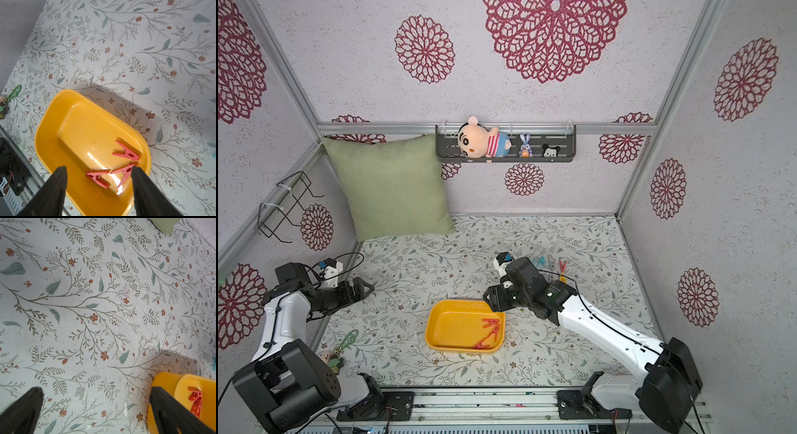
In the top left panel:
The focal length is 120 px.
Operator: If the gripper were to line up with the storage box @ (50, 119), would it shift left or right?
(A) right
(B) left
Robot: B
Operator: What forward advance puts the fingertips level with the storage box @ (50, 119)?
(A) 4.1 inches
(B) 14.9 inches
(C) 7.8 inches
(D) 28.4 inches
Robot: C
